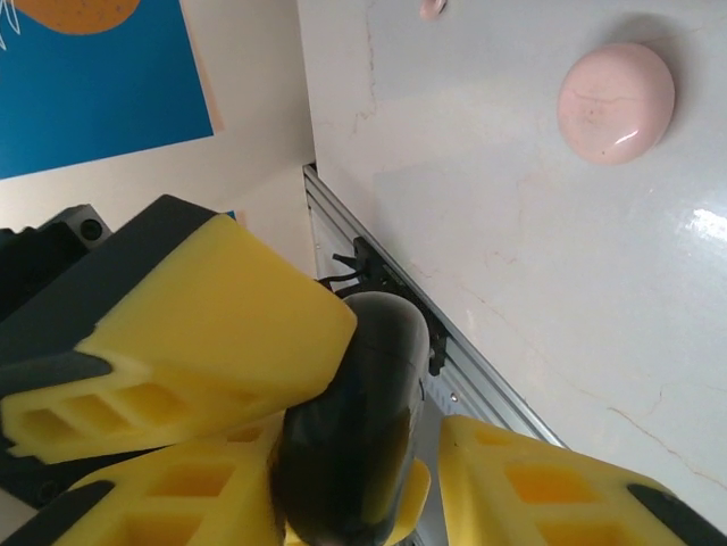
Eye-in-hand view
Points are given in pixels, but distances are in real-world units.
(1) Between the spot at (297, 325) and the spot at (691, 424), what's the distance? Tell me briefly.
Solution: Roughly 23.0 cm in a straight line.
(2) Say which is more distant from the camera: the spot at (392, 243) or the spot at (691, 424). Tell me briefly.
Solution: The spot at (392, 243) is deeper.
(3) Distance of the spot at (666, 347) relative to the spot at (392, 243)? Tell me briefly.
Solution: Looks like 30.3 cm.
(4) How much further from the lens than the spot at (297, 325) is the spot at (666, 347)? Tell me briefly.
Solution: The spot at (666, 347) is farther by 14.1 cm.
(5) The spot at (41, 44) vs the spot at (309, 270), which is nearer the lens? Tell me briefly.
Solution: The spot at (41, 44), I think.
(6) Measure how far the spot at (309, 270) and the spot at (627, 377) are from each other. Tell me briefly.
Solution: I'd say 64.7 cm.
